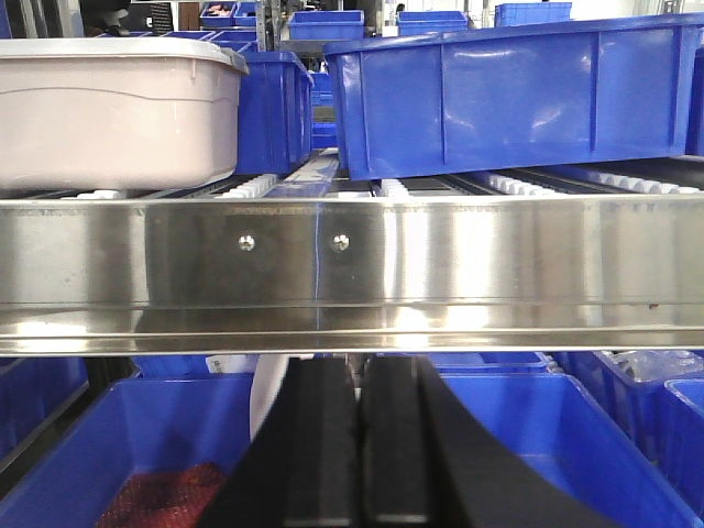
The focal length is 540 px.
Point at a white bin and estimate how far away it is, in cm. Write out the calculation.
Location: (111, 116)
Opposite edges: (123, 39), (123, 189)
Apparent span = 189 − 39 = 150 px
Physical span ≈ 15.6 cm
Distance = focal length × physical span ÷ apparent span = 540 × 15.6 ÷ 150 = 56.2 cm
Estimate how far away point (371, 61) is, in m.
0.662
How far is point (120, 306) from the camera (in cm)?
34.2
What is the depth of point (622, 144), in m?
0.698
